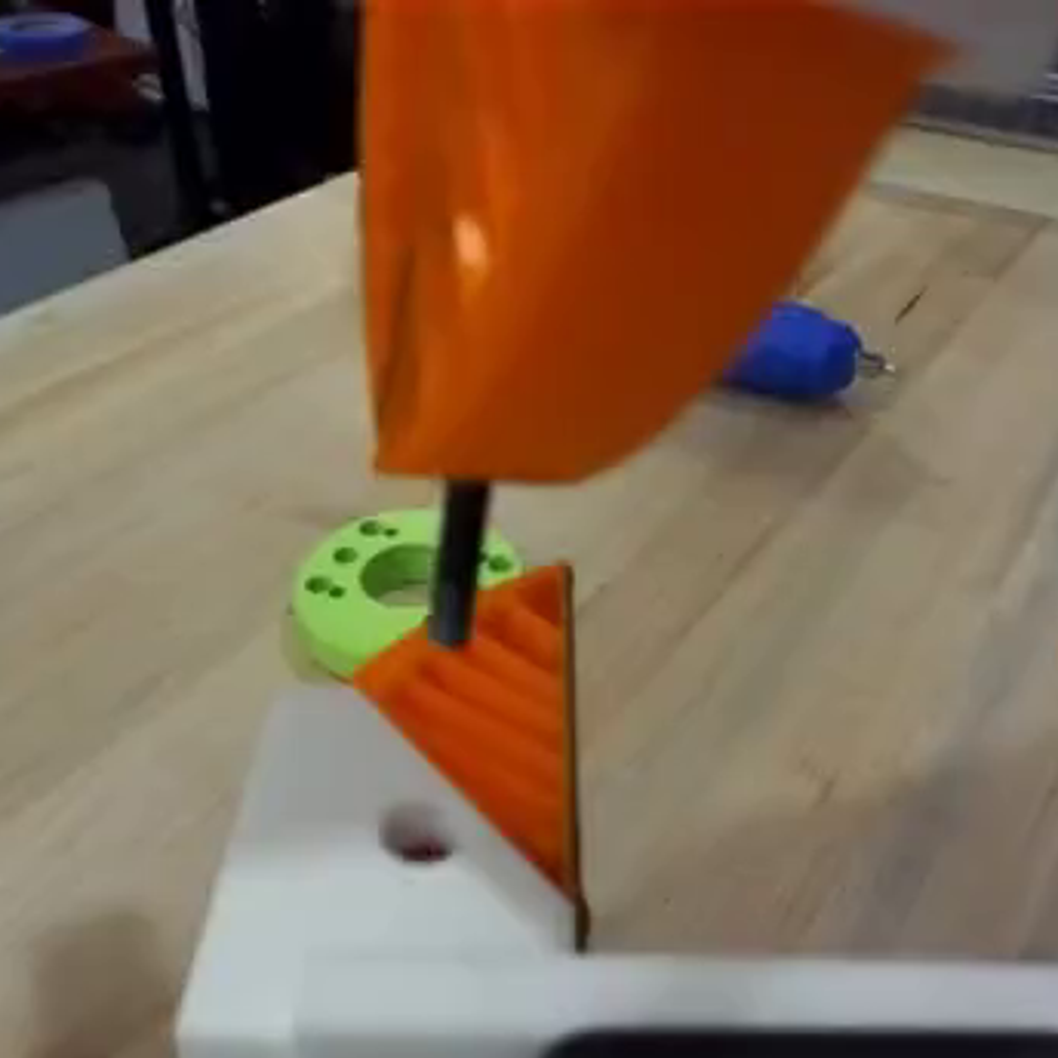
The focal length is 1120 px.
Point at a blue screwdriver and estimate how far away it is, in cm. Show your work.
Position in the image: (804, 358)
Edge pixels: (797, 401), (827, 314)
Span in the image = sqrt((827 - 797)^2 + (401 - 314)^2) = 92 px
True span ≈ 4.4 cm
Distance = focal length * true span / span in the image = 1120 * 4.4 / 92 = 53.6 cm
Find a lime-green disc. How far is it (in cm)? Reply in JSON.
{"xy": [361, 610], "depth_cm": 40.9}
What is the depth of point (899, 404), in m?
0.574
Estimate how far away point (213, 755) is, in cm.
38.0
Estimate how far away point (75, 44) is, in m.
1.432
